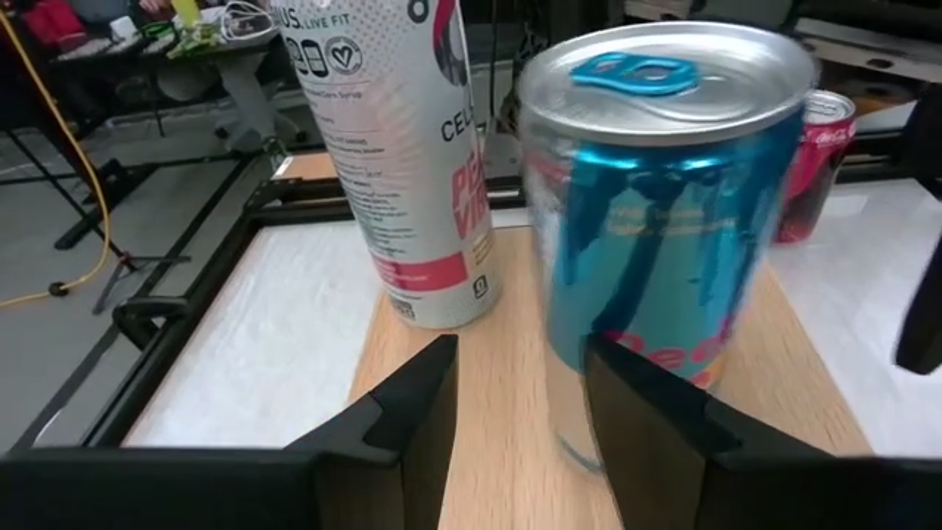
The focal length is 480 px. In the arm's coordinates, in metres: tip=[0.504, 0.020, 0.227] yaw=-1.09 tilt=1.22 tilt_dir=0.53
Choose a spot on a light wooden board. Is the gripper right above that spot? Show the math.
Light wooden board: pixel (493, 440)
Where the gripper would land: (539, 502)
Error right in the picture: about -0.015 m
Error up in the picture: about 0.025 m
Picture right, in the arm's axes = (cos(yaw), sin(yaw)) = (cos(-1.09), sin(-1.09)) = (0.462, -0.887)
Picture up, in the arm's axes = (-sin(yaw), cos(yaw)) = (0.887, 0.462)
Move = error right * picture right + error up * picture up = -0.015 * (0.462, -0.887) + 0.025 * (0.887, 0.462) = (0.015, 0.025) m
Target = tip + move = (0.504, 0.020) + (0.015, 0.025) = (0.519, 0.045) m
Length of the move = sqrt(0.015^2 + 0.025^2) = 0.029 m
Lined up (within 0.02 m)? 0.029 >= 0.02, so no
